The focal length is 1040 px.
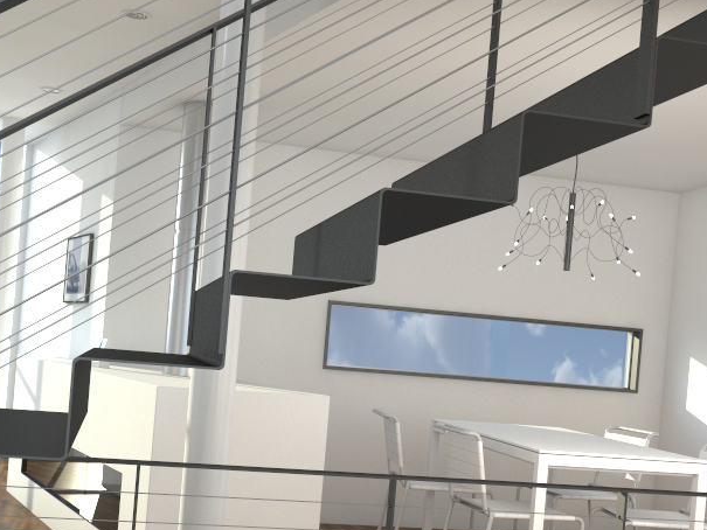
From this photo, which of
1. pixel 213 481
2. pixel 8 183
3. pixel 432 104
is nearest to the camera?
pixel 213 481

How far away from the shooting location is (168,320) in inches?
202

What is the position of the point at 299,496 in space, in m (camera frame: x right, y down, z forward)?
(-0.22, 0.95, 4.20)

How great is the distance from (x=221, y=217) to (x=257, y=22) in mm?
641

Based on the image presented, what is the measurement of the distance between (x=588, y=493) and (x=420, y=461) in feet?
4.77

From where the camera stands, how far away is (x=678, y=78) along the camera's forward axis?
2.19 m

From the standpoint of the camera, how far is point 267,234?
6.06m

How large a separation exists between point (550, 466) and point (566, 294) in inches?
106

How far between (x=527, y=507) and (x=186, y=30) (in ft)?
8.43

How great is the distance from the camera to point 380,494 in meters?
6.11

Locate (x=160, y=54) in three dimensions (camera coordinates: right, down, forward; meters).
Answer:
(-0.48, -0.52, 2.61)

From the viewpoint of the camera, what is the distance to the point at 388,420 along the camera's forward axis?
4856mm

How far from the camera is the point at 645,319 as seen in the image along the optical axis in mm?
6549

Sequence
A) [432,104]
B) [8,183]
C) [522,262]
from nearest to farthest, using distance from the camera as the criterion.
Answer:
[432,104] → [522,262] → [8,183]

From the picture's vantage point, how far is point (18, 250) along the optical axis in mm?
7960

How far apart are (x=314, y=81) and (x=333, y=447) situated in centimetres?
238

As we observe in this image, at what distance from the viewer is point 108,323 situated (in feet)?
19.1

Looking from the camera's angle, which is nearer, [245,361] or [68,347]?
[245,361]

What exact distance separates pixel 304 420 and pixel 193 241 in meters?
1.30

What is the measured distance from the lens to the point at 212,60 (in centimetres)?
263

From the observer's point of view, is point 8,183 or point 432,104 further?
point 8,183

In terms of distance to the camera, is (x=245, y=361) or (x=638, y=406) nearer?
(x=245, y=361)

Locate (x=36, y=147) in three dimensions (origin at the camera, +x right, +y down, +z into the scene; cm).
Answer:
(-240, -88, 793)
